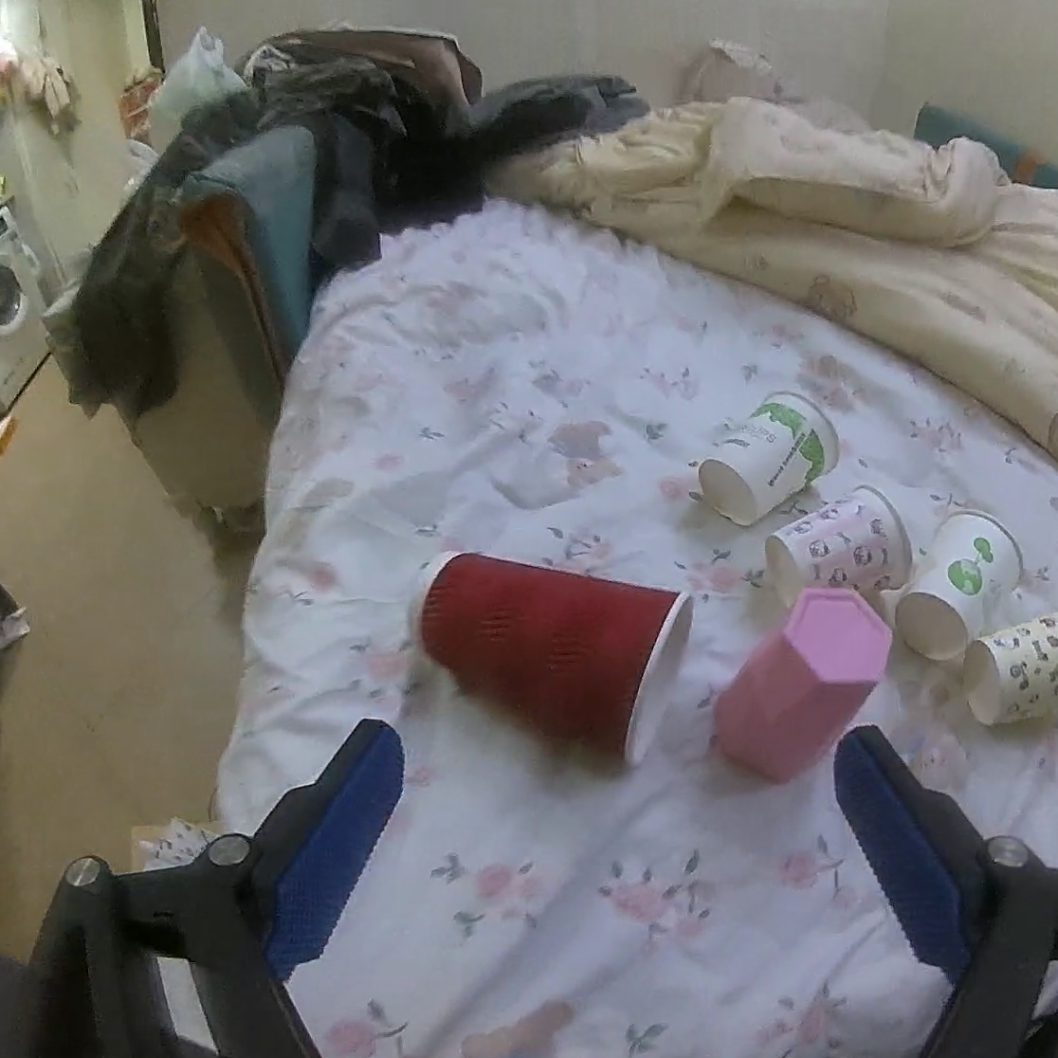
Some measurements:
**Question:** After rotating the picture a whole turn, is the pink hexagonal cup at (811, 674) on the right or left of the large red ribbed cup at (584, 657)? Format: JSON
**Answer:** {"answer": "right"}

**Question:** If the arm adds an item to the left end of the row formed by the pink hexagonal cup at (811, 674) and the large red ribbed cup at (584, 657), which one does it go next to, the large red ribbed cup at (584, 657) or the pink hexagonal cup at (811, 674)? Format: JSON
**Answer:** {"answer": "the large red ribbed cup"}

